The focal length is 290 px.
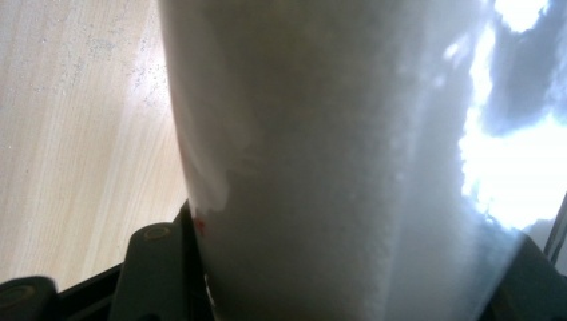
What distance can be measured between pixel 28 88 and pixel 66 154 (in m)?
0.05

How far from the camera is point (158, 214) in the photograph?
0.31 metres

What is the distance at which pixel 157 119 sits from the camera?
0.837 feet

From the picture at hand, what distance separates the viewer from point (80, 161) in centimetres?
18.7

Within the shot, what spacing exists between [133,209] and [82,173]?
7.7 centimetres

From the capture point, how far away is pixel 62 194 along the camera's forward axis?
0.596ft

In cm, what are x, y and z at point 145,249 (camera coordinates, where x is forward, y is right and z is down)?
(6.8, -3.2, 2.1)

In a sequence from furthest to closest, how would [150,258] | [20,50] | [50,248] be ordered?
[50,248] → [20,50] → [150,258]

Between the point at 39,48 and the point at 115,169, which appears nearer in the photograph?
the point at 39,48

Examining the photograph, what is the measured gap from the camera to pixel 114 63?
0.625ft

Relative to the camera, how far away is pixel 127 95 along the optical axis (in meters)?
0.21

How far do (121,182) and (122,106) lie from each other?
0.06 meters

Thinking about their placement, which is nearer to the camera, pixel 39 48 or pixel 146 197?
pixel 39 48

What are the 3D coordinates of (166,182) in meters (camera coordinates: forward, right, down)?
(0.306, -0.123, 0.023)

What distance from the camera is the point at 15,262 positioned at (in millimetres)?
165

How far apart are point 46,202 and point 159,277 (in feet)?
0.53

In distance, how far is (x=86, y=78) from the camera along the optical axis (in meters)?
0.17
